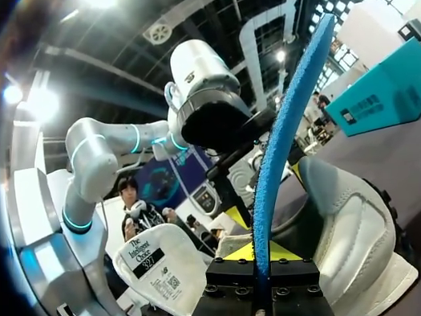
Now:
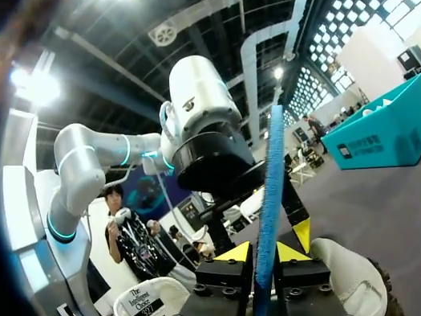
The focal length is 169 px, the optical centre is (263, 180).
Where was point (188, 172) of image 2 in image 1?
[189, 123]
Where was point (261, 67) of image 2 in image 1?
[262, 52]
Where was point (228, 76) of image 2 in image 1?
[231, 64]
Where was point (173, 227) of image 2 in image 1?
[190, 216]
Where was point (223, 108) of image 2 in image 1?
[221, 75]
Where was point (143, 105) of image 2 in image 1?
[147, 104]
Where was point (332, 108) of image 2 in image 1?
[338, 87]
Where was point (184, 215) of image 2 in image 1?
[200, 204]
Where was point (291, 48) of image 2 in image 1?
[290, 30]
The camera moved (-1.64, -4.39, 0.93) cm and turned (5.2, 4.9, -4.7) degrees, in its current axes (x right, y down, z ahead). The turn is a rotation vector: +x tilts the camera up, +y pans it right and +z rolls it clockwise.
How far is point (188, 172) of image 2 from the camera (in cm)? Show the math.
In image 1: (189, 123)
Lens distortion: too large to triangulate
Estimated depth ≈ 14.1 cm
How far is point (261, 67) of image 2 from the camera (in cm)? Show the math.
In image 1: (262, 52)
Lens distortion: too large to triangulate
Estimated depth ≈ 580.7 cm
